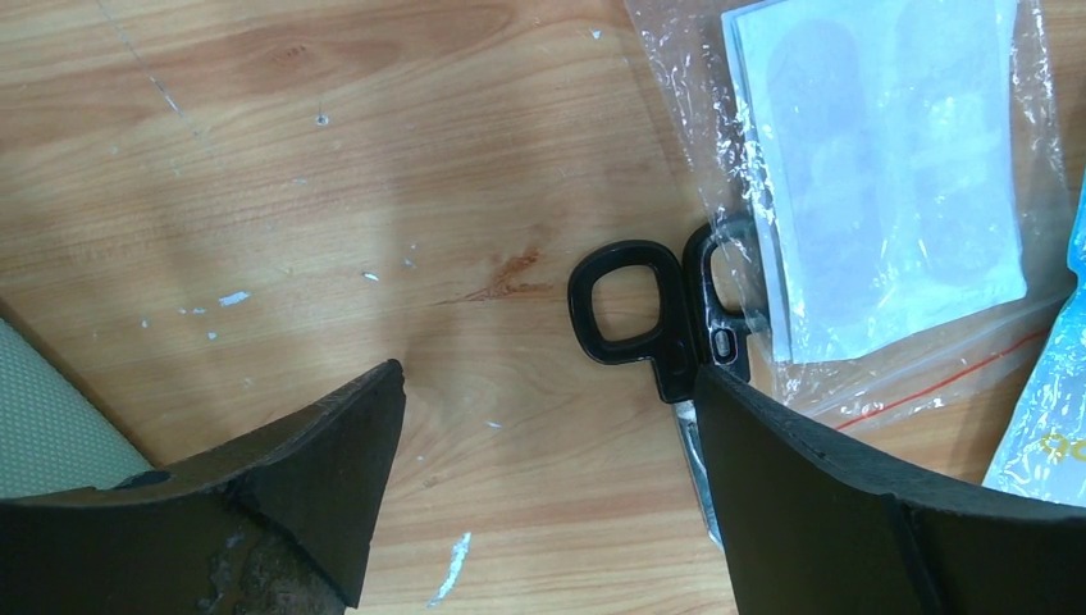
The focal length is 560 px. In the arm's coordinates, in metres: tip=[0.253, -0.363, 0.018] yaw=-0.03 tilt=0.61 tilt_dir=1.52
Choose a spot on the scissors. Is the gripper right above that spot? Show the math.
Scissors: pixel (696, 338)
Spot straight below the gripper: (547, 368)
Error right in the picture ≈ 0.040 m
Error up in the picture ≈ 0.010 m
Picture right, in the arm's axes = (cos(yaw), sin(yaw)) = (cos(-0.03), sin(-0.03)) = (1.000, -0.030)
Picture up, in the arm's axes = (-sin(yaw), cos(yaw)) = (0.030, 1.000)
Move = error right × picture right + error up × picture up = 0.040 × (1.000, -0.030) + 0.010 × (0.030, 1.000) = (0.040, 0.009) m
Target = tip + move = (0.253, -0.363) + (0.040, 0.009) = (0.293, -0.354) m
Distance to move = √(0.040² + 0.009²) = 0.041 m
Lined up (within 0.02 m)? 0.041 ≥ 0.02, so no
